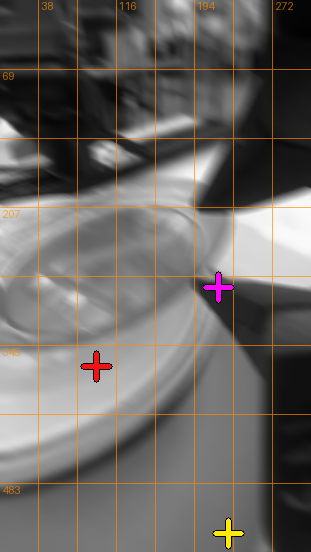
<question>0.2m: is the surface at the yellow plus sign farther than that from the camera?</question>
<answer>no</answer>
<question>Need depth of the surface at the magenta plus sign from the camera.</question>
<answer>Looking through the camera, the surface at the magenta plus sign is about 0.082m away.</answer>
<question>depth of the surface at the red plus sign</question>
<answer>As far as I can tell, the surface at the red plus sign is 0.141m from the camera.</answer>
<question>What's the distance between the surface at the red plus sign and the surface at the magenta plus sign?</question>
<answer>The segment joining the surface at the red plus sign and the surface at the magenta plus sign has a length of 0.087m.</answer>
